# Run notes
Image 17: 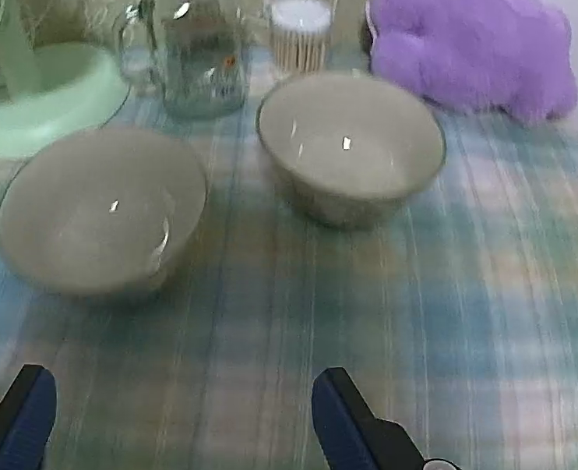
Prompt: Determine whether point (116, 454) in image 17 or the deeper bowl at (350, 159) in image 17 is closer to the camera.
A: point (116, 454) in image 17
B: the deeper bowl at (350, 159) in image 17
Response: A

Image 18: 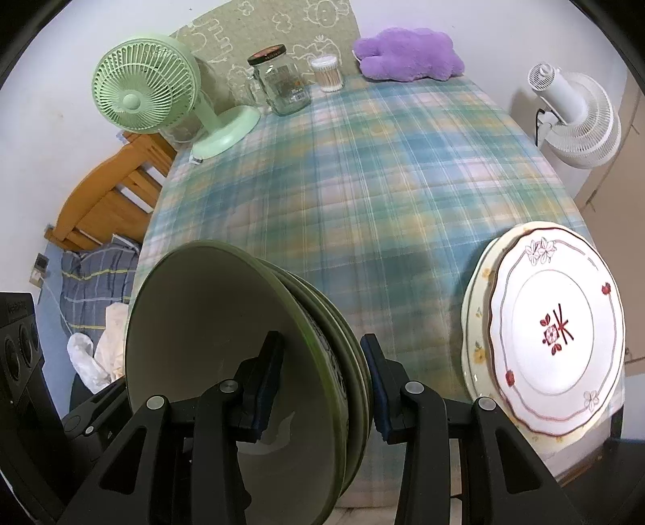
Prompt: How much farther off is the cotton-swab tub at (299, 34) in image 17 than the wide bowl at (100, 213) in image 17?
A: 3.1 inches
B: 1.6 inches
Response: A

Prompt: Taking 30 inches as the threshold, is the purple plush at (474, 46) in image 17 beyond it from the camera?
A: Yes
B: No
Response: B

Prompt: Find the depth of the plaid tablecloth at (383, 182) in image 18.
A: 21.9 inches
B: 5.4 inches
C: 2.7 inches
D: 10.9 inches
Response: D

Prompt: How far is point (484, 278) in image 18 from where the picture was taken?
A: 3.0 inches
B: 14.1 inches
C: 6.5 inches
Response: C

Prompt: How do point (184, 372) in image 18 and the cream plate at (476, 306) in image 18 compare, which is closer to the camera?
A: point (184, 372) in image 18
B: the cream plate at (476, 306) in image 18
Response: A

